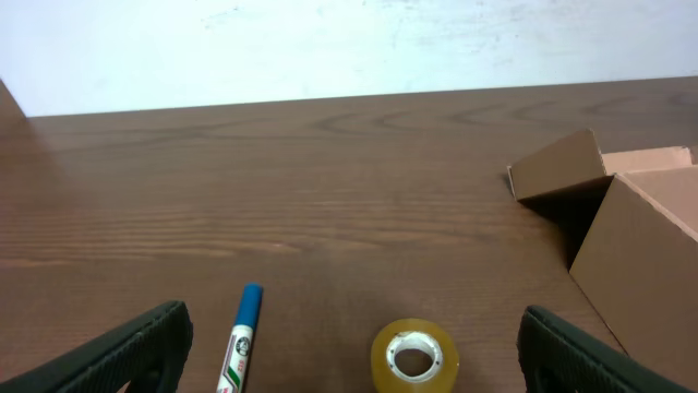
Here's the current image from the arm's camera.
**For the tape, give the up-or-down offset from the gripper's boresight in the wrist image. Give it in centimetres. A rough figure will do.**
down 12 cm

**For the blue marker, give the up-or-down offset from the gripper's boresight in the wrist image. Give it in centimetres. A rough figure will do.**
down 13 cm

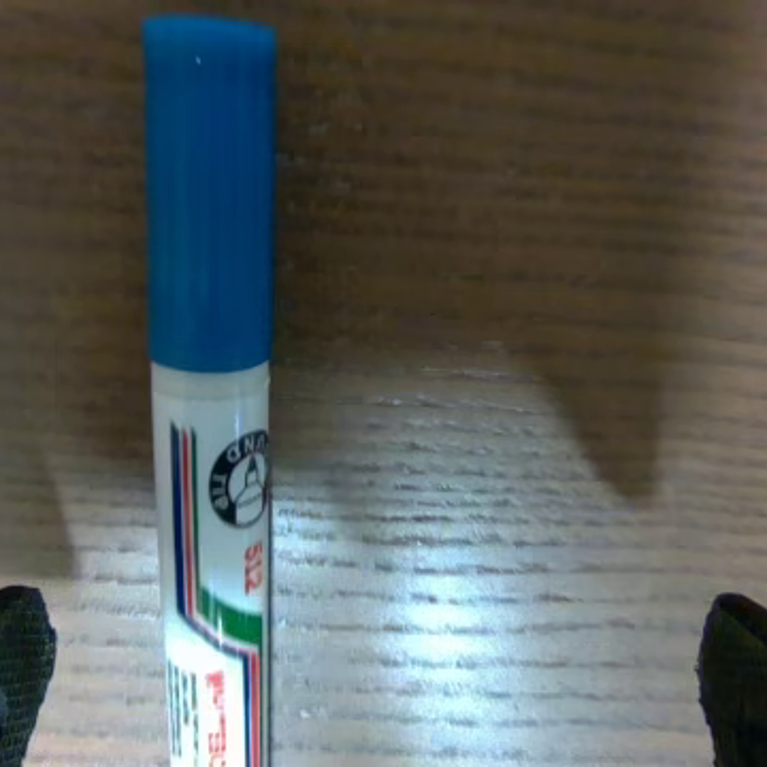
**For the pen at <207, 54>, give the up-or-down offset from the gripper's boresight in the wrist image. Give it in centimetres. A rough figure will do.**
up 7 cm

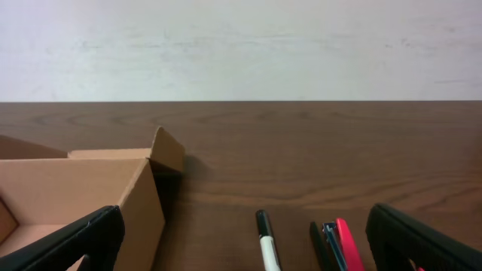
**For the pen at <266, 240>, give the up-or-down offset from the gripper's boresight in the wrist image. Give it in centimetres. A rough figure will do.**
down 14 cm

